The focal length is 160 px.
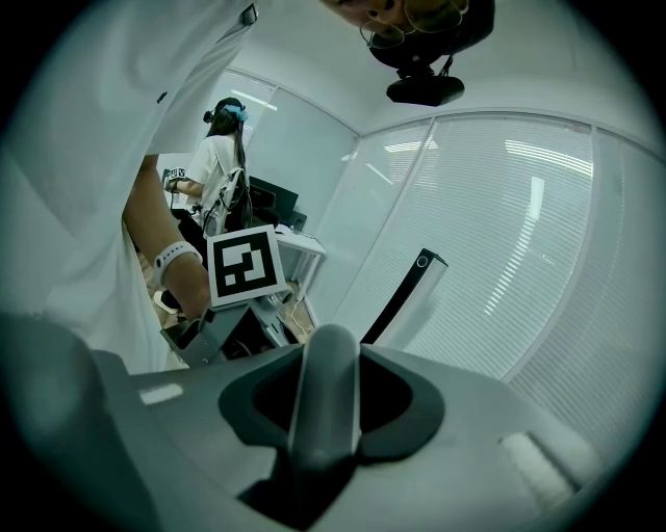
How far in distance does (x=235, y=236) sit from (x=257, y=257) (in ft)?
0.12

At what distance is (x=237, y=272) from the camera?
138 mm

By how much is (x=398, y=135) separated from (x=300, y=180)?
4.024ft

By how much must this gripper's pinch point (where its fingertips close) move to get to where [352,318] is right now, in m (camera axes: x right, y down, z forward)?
(0.167, 0.380, 1.161)

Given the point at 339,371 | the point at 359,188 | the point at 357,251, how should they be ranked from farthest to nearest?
1. the point at 359,188
2. the point at 357,251
3. the point at 339,371

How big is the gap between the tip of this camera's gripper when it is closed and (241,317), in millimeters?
82

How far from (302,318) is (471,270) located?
1640mm

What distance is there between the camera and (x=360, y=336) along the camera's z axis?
1.15m

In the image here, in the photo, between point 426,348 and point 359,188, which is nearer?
point 426,348

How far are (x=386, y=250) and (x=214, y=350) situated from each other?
1.15 metres

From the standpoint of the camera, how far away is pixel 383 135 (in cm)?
141.8

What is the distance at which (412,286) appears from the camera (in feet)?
1.98

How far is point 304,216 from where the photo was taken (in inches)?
76.98

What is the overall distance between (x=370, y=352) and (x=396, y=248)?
1074mm

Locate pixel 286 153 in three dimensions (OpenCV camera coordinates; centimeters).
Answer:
(-55.4, -135.9, 160.8)

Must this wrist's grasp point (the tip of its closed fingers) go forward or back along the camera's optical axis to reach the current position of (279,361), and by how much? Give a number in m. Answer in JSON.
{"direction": "back", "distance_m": 0.032}

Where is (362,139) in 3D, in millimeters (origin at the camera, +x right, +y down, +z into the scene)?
(397, -1702, 1758)

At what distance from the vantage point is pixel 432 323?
2.478 ft

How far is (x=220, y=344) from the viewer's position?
124 millimetres

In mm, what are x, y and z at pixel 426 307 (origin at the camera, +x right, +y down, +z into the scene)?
(531, 232, 808)

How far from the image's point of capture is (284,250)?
220.8cm

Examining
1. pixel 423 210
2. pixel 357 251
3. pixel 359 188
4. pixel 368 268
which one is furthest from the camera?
pixel 359 188

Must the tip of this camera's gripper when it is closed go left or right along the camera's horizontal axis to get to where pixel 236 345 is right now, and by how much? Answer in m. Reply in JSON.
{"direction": "left", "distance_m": 0.092}

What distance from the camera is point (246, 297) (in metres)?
0.13

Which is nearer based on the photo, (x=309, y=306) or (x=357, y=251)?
(x=357, y=251)

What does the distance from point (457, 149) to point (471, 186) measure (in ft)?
1.12

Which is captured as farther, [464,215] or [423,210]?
[423,210]
